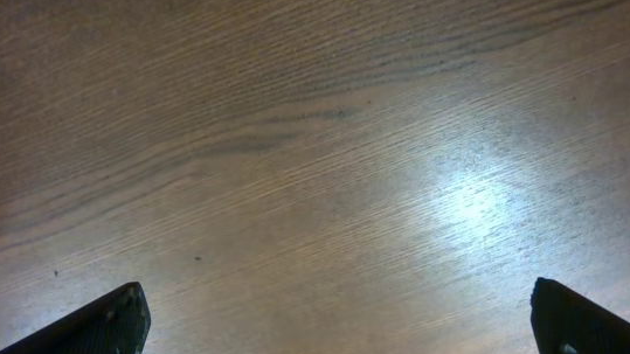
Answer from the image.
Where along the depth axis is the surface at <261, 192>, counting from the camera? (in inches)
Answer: Depth: 9.4 inches.
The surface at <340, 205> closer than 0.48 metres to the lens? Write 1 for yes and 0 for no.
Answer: 1
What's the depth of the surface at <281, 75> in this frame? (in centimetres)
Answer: Roughly 21.0 centimetres.
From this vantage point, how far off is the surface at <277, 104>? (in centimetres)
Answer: Somewhere near 21.6 centimetres.
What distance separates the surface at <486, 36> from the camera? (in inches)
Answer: That's 8.2 inches.
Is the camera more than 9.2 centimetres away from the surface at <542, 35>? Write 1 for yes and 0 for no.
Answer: 1
